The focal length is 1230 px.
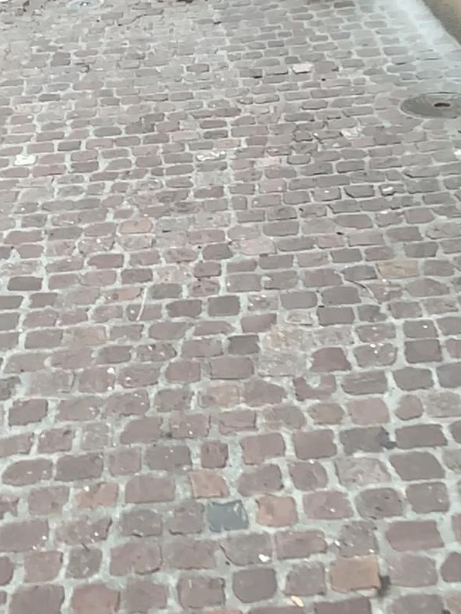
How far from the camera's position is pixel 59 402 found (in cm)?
291

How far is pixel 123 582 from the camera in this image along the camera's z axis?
234 cm

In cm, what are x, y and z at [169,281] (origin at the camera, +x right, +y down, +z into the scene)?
(-17, -7, 341)

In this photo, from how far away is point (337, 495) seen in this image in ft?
8.28

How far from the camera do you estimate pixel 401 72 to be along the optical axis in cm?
487

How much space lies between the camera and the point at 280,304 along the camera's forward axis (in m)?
3.24

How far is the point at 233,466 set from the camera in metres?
2.64

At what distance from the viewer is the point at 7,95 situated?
4.87 m

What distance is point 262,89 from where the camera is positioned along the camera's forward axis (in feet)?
15.6

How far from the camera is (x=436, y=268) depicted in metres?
3.35
